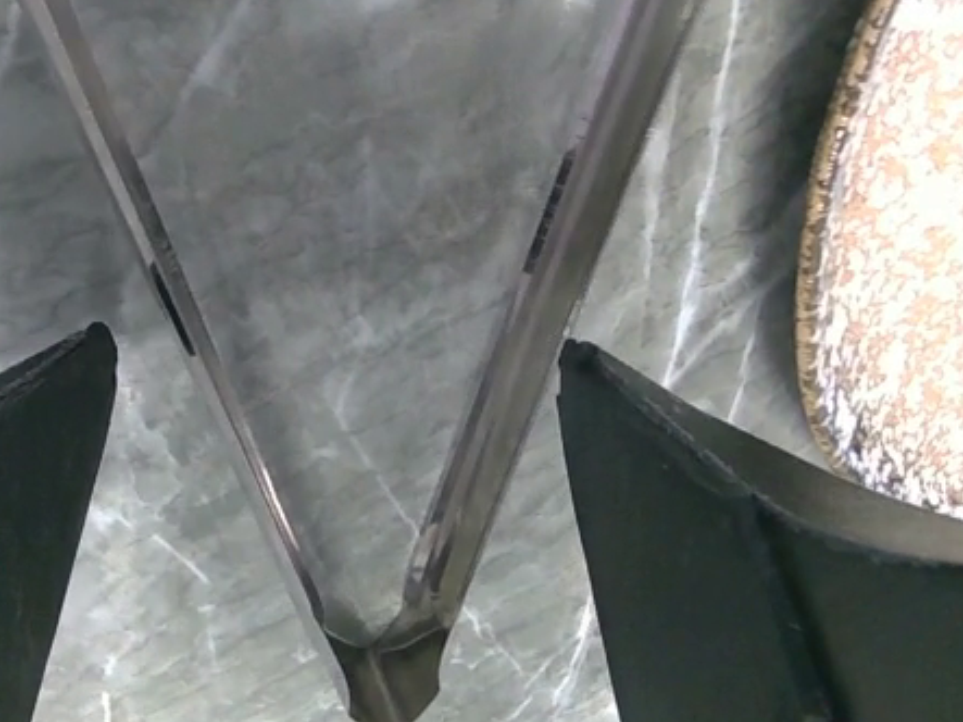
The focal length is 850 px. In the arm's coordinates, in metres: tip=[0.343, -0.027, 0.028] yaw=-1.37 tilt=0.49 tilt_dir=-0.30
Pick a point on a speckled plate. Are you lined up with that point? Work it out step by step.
Speckled plate: pixel (933, 238)
Going straight down, the gripper lands at: (315, 302)
Gap right in the picture ≈ 0.137 m
Gap up in the picture ≈ 0.004 m
Picture right, in the arm's axes = (cos(yaw), sin(yaw)) = (cos(-1.37), sin(-1.37)) = (0.199, -0.980)
Picture up, in the arm's axes = (-sin(yaw), cos(yaw)) = (0.980, 0.199)
Move = gap right × picture right + gap up × picture up = 0.137 × (0.199, -0.980) + 0.004 × (0.980, 0.199) = (0.031, -0.133) m
Target = tip + move = (0.343, -0.027) + (0.031, -0.133) = (0.374, -0.160) m
Distance to move = √(0.031² + (-0.133)²) = 0.137 m
Lined up (within 0.02 m)? 0.137 ≥ 0.02, so no
